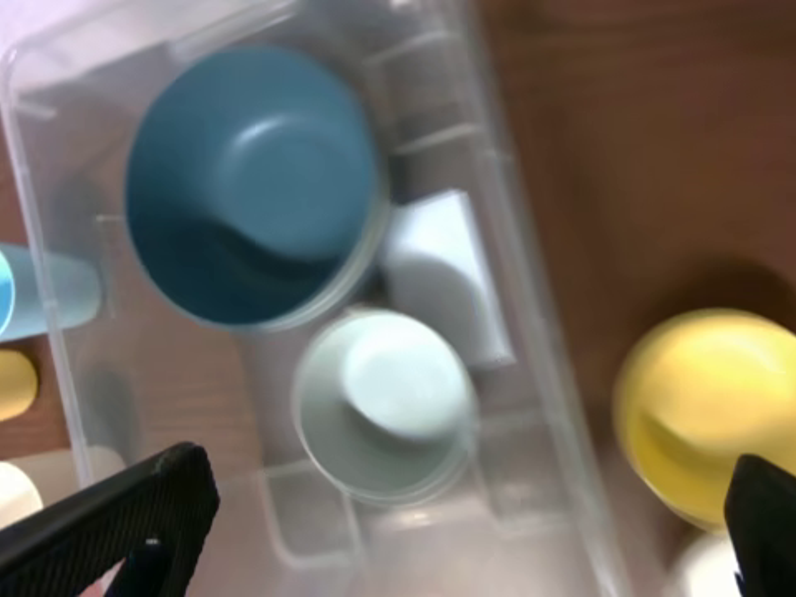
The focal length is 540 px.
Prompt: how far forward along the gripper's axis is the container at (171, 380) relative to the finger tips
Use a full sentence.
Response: Measured along the approach axis, the fingertips are short of the container at (171, 380) by 0.302 meters.

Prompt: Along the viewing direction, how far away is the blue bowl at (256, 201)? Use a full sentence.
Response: Relative to the camera, the blue bowl at (256, 201) sits at a depth of 0.379 meters.

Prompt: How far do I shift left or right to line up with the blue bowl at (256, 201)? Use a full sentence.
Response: The TCP must translate sideways to align with the blue bowl at (256, 201), by 0.148 meters left.

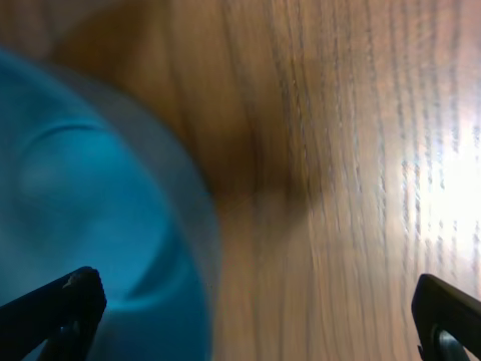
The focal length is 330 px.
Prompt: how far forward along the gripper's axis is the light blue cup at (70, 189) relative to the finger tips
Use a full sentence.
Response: Measured along the approach axis, the fingertips are short of the light blue cup at (70, 189) by 0.072 meters.

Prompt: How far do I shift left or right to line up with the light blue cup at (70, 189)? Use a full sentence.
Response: The TCP must translate sideways to align with the light blue cup at (70, 189), by 0.091 meters left.

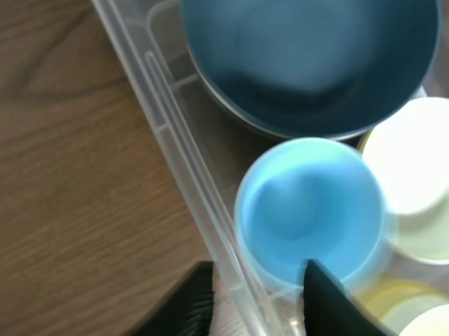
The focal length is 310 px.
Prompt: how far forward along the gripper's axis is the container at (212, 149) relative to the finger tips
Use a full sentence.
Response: Measured along the approach axis, the fingertips are short of the container at (212, 149) by 0.184 meters.

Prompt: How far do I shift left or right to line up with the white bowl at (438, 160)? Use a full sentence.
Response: The TCP must translate sideways to align with the white bowl at (438, 160), by 0.164 meters right.

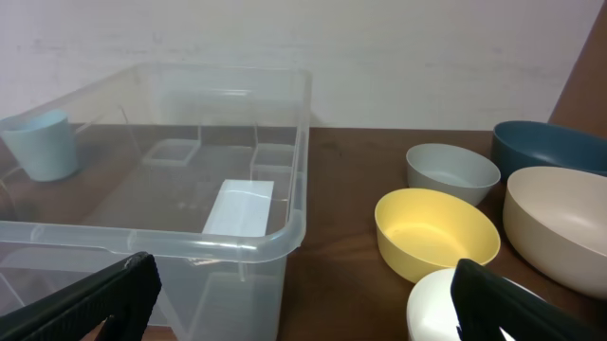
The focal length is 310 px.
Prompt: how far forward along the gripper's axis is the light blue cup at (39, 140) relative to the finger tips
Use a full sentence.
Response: Measured along the approach axis, the fingertips are short of the light blue cup at (39, 140) by 0.202 meters.

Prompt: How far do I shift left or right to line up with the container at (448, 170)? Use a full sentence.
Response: The TCP must translate sideways to align with the container at (448, 170), by 0.226 meters right.

